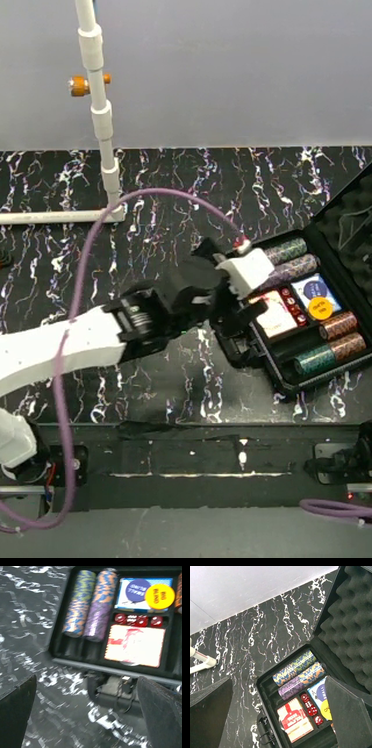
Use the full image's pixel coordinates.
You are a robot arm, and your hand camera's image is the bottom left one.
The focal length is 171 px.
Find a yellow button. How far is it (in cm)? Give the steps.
Position in the image: (160, 596)
Endpoints: (145, 596), (174, 596)
Size in the image = 174 - 145 = 29 px
Physical size ≈ 4.9 cm
Depth = focal length · physical size / size in the image = 171 · 4.9 / 29 = 28.9 cm
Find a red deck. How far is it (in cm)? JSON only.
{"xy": [135, 646], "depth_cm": 28.8}
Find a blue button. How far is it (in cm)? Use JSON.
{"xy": [135, 587], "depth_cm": 31.9}
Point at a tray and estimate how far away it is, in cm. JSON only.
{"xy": [58, 637], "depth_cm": 33.7}
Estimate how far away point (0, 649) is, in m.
0.425
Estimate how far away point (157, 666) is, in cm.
27.2
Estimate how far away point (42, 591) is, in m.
0.430
